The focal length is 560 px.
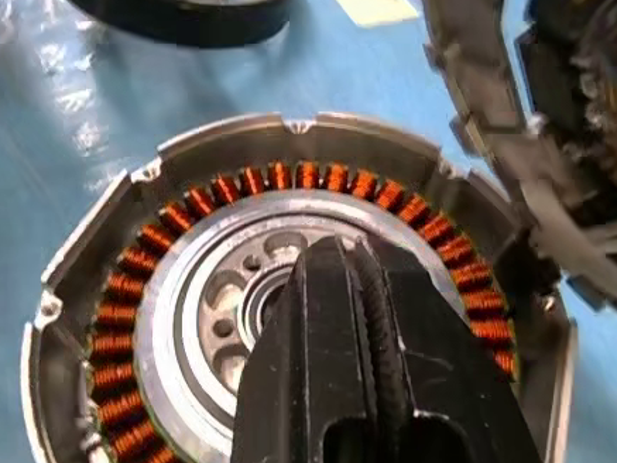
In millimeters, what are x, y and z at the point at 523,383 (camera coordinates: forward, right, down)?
(103, 39, 27)

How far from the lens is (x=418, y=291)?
81 mm

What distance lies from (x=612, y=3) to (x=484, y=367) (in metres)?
0.045

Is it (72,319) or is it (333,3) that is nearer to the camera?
(72,319)

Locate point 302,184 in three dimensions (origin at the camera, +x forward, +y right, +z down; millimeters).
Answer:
(123, -1, -10)

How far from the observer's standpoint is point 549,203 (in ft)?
0.301

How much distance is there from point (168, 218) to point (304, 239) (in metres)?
0.029

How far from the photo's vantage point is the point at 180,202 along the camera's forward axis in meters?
0.122

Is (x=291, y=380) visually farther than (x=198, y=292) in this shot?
No

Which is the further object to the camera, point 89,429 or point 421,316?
point 89,429

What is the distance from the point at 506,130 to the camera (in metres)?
0.092

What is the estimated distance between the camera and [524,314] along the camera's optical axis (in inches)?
4.16

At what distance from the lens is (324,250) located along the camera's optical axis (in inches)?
3.71

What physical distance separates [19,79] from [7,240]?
2.49 inches

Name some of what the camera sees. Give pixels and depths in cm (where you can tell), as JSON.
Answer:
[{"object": "small pale scrap", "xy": [373, 4], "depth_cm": 20.5}, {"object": "black spoked ring", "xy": [177, 21]}]

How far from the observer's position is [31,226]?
0.139 m

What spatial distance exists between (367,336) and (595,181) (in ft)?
0.140

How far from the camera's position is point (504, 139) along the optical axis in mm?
93
